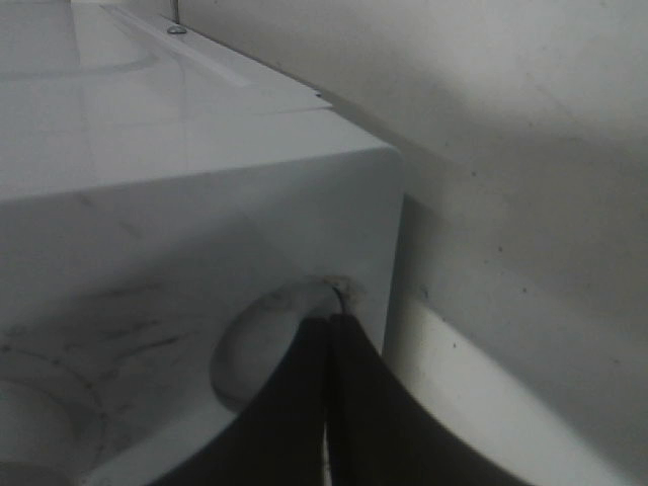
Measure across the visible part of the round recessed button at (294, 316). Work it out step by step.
Real size ≈ 3.6 cm
Endpoints: (211, 385), (343, 276)
Size in pixels = √((343 − 211)² + (385 − 276)²) = 171 px
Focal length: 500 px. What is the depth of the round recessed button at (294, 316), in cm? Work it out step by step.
Depth = focal length × real size ÷ size in pixels = 500 × 3.6 ÷ 171 = 10.5 cm
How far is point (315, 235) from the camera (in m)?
0.105
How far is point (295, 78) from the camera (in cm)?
18.9
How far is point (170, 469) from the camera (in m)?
0.111
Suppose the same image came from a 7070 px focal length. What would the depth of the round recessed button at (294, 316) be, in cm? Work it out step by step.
Depth = focal length × real size ÷ size in pixels = 7070 × 3.6 ÷ 171 = 148.8 cm
